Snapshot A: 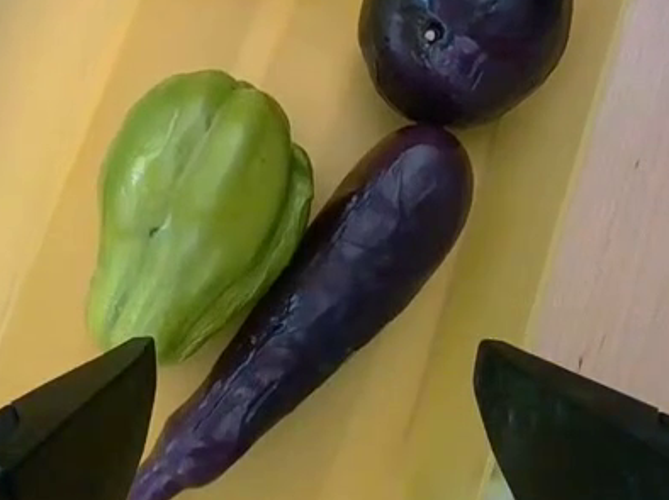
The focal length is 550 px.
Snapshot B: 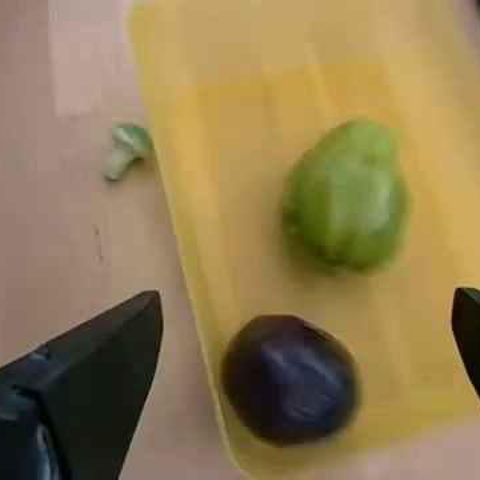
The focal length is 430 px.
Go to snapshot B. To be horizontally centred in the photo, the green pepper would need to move left.
